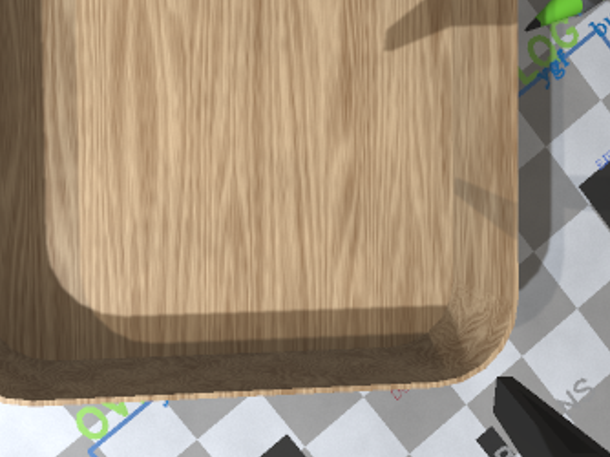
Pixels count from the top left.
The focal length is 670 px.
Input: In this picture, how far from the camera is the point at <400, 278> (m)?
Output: About 0.303m.
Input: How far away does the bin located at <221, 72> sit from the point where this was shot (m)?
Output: Around 0.280m.
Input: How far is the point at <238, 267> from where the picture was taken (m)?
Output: Roughly 0.288m.
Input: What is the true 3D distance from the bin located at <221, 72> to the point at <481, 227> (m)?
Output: Just about 0.124m.
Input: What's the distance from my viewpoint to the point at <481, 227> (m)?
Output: It's 0.281m away.
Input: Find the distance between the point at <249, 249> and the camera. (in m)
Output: 0.288m, roughly.
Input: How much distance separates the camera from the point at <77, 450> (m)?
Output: 0.282m.
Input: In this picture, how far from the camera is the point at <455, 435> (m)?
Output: The point at <455, 435> sits about 0.318m away.
